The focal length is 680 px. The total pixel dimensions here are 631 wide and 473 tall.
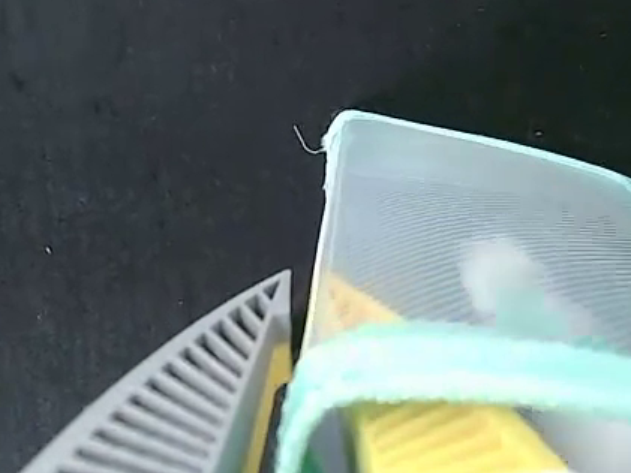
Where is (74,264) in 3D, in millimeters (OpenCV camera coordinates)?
(-100, 11, 288)

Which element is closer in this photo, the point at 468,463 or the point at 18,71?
the point at 468,463

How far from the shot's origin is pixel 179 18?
0.902 feet

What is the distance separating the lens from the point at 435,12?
0.883ft

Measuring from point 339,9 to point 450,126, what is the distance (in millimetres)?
66

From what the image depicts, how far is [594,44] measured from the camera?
0.271m

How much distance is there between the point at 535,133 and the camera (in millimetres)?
274

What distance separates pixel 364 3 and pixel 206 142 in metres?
0.086

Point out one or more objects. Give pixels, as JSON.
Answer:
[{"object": "translucent mint-edged mesh pouch", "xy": [534, 253]}]

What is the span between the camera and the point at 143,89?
279 millimetres

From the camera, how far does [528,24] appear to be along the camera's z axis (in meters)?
0.270

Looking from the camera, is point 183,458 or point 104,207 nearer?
point 183,458

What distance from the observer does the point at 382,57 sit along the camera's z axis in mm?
271

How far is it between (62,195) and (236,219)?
7.2 cm

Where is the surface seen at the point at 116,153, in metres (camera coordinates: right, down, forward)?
(-0.082, -0.034, 0.282)

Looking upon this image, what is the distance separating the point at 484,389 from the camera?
0.093 metres

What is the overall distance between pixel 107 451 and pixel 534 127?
22.9 centimetres
